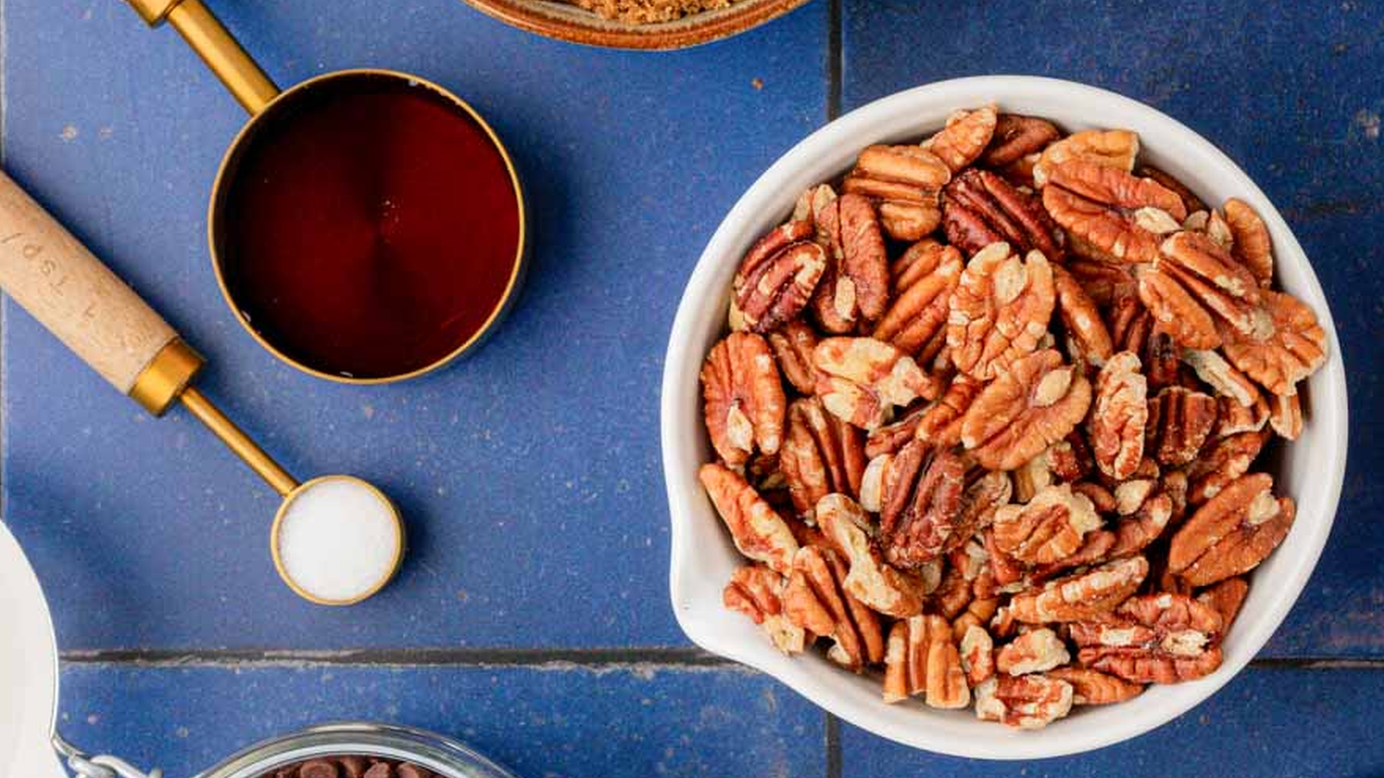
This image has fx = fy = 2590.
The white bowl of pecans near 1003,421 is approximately 12.0 cm in width.
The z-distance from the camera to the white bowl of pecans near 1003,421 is 42.7 cm.
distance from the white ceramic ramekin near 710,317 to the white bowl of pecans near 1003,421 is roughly 5.4 cm
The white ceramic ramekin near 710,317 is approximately 12.0 cm in width.
